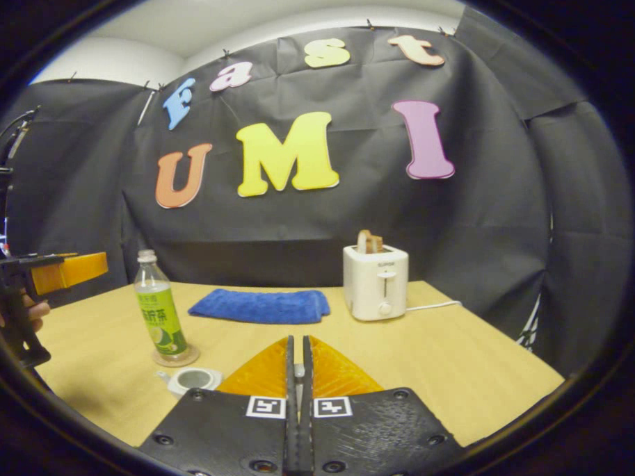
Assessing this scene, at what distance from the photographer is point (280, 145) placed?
75.6cm

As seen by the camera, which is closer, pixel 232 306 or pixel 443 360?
pixel 443 360

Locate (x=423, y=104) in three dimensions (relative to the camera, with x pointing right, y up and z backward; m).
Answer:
(0.374, 0.521, -0.598)

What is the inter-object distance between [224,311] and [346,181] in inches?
22.29

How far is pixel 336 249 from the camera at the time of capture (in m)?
0.743

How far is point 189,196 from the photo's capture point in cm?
84.4

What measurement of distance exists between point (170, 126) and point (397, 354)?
1.371 meters

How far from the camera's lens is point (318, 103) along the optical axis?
2.348 feet

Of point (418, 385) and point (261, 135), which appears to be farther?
point (261, 135)

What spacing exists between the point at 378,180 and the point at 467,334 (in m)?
0.544

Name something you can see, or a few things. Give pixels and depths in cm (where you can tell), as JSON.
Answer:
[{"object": "white toaster", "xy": [375, 282], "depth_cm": 47.9}, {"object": "folded blue towel", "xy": [261, 307], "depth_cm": 56.8}, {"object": "small teapot", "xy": [193, 379]}]

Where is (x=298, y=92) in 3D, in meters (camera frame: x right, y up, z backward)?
(-0.055, 0.656, -0.732)

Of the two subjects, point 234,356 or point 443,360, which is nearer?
point 443,360

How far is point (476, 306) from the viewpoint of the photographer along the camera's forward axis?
63.3cm

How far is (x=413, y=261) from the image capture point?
720 mm

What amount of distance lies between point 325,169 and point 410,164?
277 mm

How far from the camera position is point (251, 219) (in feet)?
2.604

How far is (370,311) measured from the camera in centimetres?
48.4
